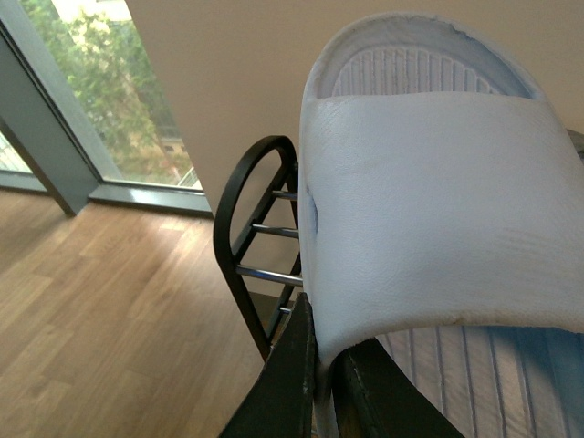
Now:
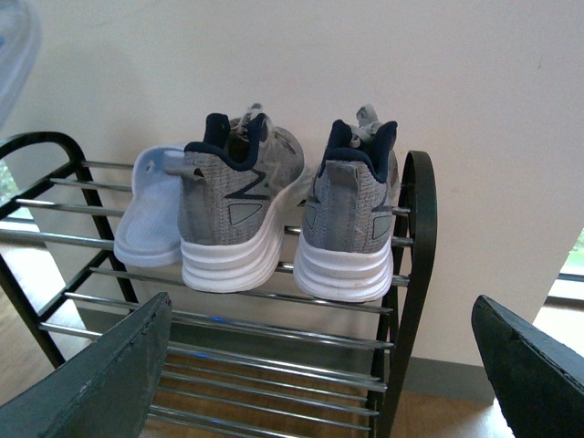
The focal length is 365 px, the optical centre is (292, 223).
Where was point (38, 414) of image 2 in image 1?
on the gripper
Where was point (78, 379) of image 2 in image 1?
on the gripper
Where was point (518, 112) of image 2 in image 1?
out of view
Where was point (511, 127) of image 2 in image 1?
out of view
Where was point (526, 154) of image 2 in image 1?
out of view
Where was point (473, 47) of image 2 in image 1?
out of view
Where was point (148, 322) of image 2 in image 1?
on the gripper
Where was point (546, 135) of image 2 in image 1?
out of view
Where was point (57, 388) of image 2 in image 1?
on the gripper
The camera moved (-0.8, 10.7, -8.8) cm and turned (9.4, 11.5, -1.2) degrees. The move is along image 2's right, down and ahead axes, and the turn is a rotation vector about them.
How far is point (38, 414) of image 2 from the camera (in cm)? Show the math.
Match in image 1: it moves with the camera, so can't triangulate
Depth ≈ 5.9 cm
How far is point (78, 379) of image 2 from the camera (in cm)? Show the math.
Match in image 1: it moves with the camera, so can't triangulate
Depth ≈ 6.7 cm
